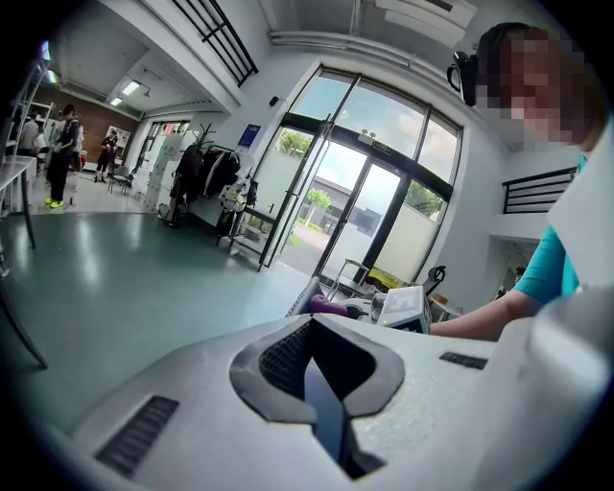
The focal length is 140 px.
Checking the spot at pixel column 226, row 265 against the spot at pixel column 313, row 201, the farther from the camera turns out to be the spot at pixel column 313, row 201.
Of the spot at pixel column 400, row 317 and the spot at pixel column 311, row 259, the lower depth value goes to the spot at pixel column 400, row 317.
The image puts the spot at pixel column 206, row 237 at a depth of 2.20m.
The estimated depth of the spot at pixel column 251, row 172 from the camera is 2.29m.
In this image, the depth of the spot at pixel column 200, row 166 is roughly 1.82m.
